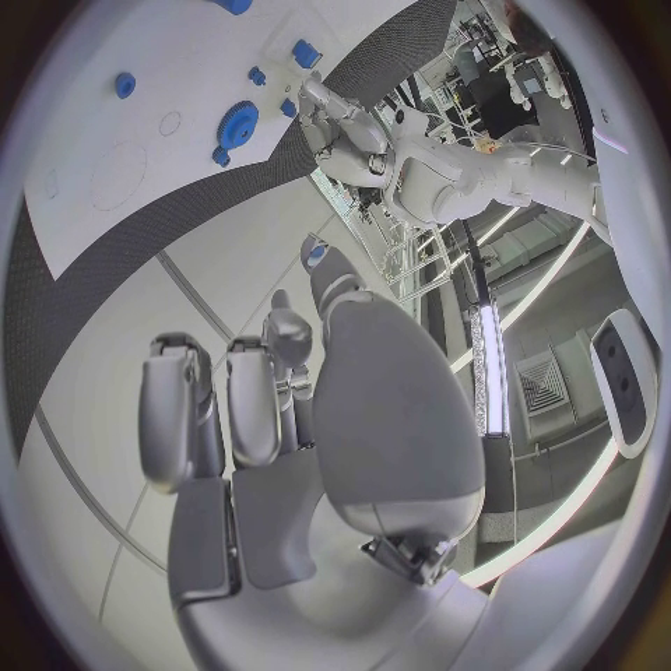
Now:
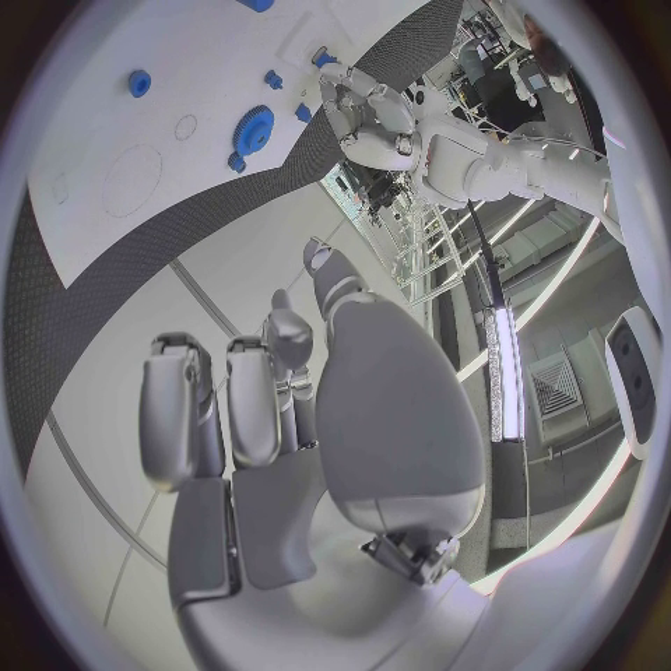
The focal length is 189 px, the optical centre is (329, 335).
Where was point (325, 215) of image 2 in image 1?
[313, 211]
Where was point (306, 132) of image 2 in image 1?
[292, 127]
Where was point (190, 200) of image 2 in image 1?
[175, 193]
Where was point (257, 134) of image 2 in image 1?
[241, 129]
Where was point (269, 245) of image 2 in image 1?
[256, 239]
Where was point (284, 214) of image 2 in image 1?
[273, 208]
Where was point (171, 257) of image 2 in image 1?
[157, 250]
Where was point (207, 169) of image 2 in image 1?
[192, 163]
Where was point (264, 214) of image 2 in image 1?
[253, 208]
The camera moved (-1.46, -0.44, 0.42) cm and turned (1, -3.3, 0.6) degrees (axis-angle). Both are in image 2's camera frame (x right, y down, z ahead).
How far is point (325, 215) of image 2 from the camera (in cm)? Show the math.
Match in image 1: (313, 211)
Lens distortion: too large to triangulate
Depth: about 127.1 cm
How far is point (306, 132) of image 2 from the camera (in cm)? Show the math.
Match in image 1: (292, 127)
Lens distortion: too large to triangulate
Depth: about 29.7 cm
